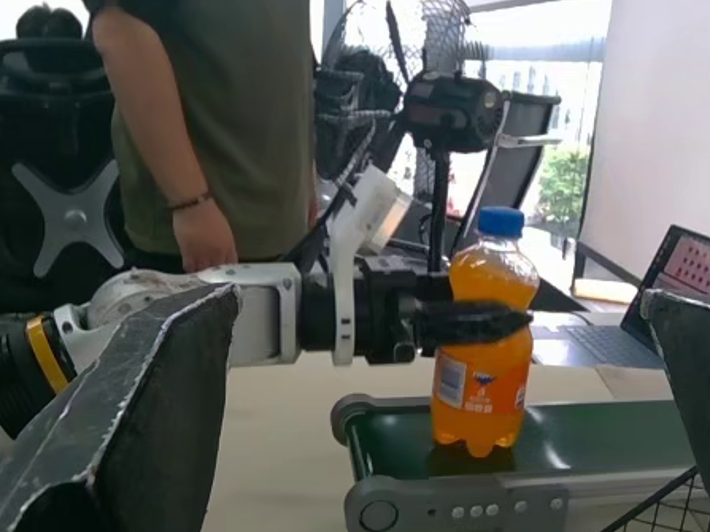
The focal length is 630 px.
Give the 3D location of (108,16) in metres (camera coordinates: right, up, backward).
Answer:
(-0.338, 0.343, -0.864)

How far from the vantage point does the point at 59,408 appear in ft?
0.214

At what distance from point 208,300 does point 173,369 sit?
0.018m

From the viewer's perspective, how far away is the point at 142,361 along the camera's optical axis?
0.233ft

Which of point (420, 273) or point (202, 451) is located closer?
point (202, 451)

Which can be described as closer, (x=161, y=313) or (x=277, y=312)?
(x=161, y=313)

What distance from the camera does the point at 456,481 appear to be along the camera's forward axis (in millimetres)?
373

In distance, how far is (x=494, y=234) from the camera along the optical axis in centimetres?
38.1

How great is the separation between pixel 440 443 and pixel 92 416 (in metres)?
0.374

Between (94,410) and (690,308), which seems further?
(690,308)

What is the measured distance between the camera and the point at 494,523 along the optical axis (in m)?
0.373

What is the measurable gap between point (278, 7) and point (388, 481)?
2.708 feet

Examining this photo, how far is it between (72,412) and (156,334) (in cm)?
1.3

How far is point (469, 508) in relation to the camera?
367 millimetres

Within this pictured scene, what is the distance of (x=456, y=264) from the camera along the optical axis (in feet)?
1.258

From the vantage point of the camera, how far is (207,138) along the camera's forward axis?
3.262 ft

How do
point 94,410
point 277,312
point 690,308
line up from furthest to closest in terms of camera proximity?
point 277,312 > point 690,308 > point 94,410

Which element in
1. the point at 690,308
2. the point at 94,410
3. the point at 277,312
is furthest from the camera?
the point at 277,312

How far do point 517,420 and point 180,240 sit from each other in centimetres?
60.7

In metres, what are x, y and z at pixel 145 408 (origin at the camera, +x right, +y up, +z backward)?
(-0.022, -0.015, -0.068)

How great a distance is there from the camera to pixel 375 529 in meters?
0.359

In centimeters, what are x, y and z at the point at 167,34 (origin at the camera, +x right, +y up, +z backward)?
(-27.3, 33.9, -91.7)

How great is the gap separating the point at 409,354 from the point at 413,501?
8.1cm
